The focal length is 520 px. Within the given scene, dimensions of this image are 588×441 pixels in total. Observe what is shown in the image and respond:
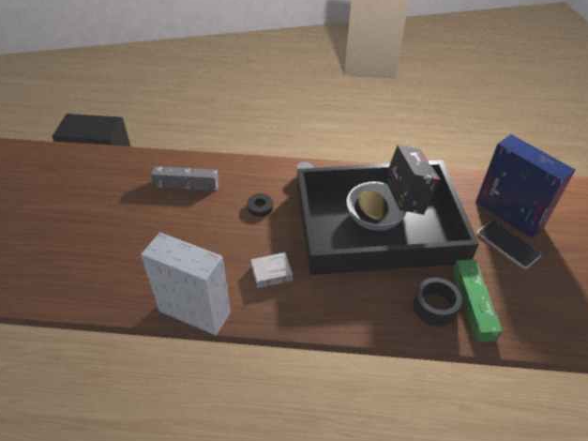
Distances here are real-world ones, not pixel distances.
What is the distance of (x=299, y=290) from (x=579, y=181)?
2.908ft

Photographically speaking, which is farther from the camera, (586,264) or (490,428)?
(490,428)

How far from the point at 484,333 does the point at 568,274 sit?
12.65 inches

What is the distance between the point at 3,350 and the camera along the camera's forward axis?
2.076 m

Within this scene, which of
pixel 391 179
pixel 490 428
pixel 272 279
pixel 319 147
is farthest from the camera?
pixel 319 147

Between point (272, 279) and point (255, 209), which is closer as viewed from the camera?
point (272, 279)

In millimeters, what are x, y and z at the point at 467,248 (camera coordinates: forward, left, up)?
(1244, -411, -66)

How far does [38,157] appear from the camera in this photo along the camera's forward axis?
1.543m

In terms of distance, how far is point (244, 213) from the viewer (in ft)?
4.585

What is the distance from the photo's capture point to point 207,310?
3.542 ft

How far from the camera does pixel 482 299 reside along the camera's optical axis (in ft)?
3.843

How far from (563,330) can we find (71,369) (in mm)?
1724

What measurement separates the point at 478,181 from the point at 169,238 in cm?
90.0

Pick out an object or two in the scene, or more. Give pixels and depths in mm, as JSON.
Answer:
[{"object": "can", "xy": [371, 206], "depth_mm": 1300}, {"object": "box", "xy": [476, 301], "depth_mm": 1168}]

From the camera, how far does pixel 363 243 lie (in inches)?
52.25

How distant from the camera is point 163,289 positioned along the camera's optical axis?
43.37 inches

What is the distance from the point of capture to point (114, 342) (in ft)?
6.911

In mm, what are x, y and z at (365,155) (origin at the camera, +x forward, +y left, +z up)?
(2904, -395, 361)
